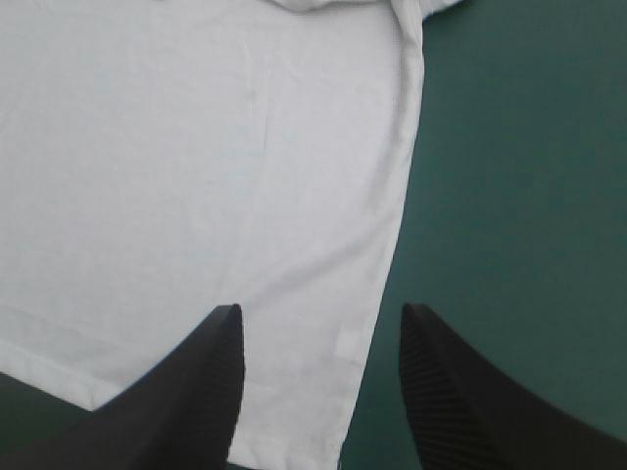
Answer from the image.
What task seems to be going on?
The robot seems to be handling a piece of fabric, perhaps to fold or flatten it.
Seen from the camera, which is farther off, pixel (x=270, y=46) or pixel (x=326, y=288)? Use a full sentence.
Between pixel (x=270, y=46) and pixel (x=326, y=288), the greater distance from the camera belongs to pixel (x=270, y=46).
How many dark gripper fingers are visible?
Two
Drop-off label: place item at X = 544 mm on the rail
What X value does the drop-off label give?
544 mm
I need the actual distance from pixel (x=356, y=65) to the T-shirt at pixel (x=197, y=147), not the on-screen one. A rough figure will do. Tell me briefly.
Straight-line distance, pixel (x=356, y=65) to the T-shirt at pixel (x=197, y=147): 16 cm.
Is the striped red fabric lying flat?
The fabric is plain white, not striped red.
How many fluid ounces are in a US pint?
A US pint has 16 US fluid ounces.
